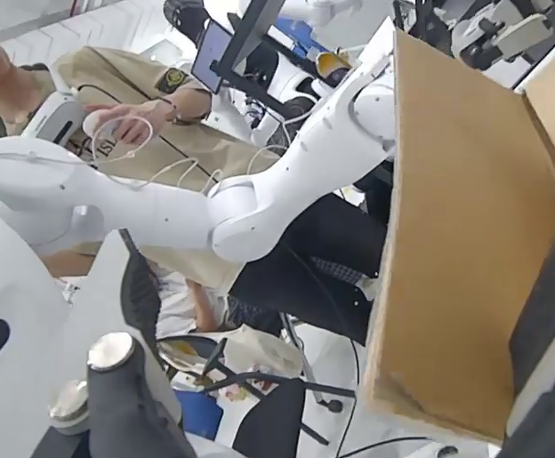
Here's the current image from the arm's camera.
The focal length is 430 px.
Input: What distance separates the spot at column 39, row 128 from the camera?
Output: The depth at the spot at column 39, row 128 is 96.7 cm.
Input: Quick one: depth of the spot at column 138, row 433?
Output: The depth at the spot at column 138, row 433 is 7.4 cm.
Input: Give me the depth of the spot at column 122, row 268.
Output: The range from the camera to the spot at column 122, row 268 is 11.0 cm.
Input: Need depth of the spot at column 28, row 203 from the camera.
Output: Seen from the camera, the spot at column 28, row 203 lies at a depth of 59.3 cm.
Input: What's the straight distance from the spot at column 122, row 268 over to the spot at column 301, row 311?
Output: Between the spot at column 122, row 268 and the spot at column 301, row 311, the distance is 104.9 cm.
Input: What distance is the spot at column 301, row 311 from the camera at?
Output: The z-distance from the camera to the spot at column 301, row 311 is 113.2 cm.
